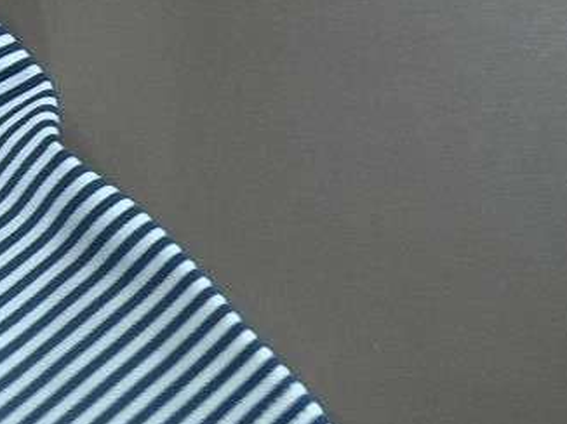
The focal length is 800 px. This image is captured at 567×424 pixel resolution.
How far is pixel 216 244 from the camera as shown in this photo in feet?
0.748

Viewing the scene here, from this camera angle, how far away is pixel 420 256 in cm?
21.7

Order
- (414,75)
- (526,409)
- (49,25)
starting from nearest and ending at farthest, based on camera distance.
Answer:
(526,409) → (414,75) → (49,25)

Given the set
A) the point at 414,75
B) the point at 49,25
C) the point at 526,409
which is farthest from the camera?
the point at 49,25

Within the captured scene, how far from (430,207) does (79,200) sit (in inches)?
3.86

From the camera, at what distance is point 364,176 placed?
22.4cm

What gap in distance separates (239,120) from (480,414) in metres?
0.103

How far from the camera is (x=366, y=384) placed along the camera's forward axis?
21.4 cm

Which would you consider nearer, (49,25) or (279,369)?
(279,369)

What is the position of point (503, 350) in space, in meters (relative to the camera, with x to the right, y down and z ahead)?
(0.057, 0.035, 0.209)

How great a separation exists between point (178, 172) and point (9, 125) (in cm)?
5.4

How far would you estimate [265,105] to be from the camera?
9.16 inches

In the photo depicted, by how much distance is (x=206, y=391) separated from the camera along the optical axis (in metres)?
0.219

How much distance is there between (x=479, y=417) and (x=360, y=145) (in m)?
0.078

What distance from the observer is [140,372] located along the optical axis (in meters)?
0.223

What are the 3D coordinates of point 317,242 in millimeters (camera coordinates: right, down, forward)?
(9, 8, 223)

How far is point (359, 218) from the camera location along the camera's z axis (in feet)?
0.729

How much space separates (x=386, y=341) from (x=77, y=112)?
0.372ft

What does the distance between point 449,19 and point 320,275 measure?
0.270ft

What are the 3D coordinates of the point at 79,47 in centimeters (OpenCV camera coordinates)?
(-6.3, -5.1, 24.7)

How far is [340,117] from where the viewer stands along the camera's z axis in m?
0.228

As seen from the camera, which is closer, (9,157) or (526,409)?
(526,409)
